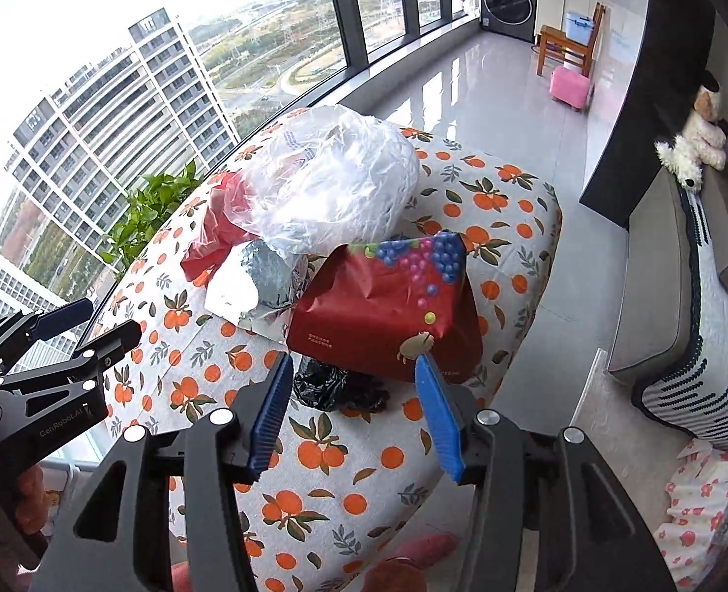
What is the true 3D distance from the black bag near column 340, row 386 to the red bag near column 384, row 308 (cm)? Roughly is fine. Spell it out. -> Seven centimetres.
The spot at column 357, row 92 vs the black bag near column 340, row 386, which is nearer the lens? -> The black bag near column 340, row 386.
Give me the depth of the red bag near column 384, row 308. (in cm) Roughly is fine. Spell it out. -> Twenty-three centimetres.
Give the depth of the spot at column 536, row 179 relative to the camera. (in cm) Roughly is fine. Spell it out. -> Thirty-five centimetres.
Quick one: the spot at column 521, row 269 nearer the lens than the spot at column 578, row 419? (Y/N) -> Y.
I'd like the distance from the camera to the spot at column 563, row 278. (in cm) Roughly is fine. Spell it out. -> Ninety-three centimetres.
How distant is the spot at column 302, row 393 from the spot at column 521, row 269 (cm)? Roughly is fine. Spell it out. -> Twenty-five centimetres.
